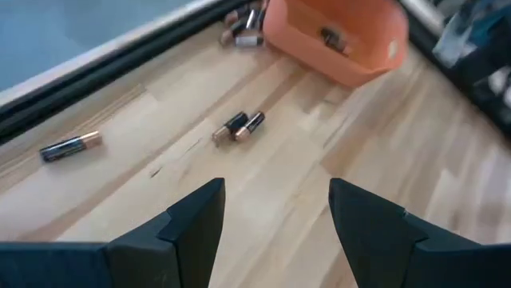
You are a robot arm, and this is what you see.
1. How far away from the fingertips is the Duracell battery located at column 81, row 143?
My estimate: 0.219 meters.
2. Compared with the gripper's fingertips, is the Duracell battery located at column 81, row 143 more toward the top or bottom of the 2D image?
The Duracell battery located at column 81, row 143 is closer to the top edge than the gripper's fingertips.
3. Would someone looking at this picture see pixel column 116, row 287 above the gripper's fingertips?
No.
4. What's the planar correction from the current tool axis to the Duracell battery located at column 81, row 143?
It's 0.175 meters to the left and 0.024 meters down in the gripper's frame.
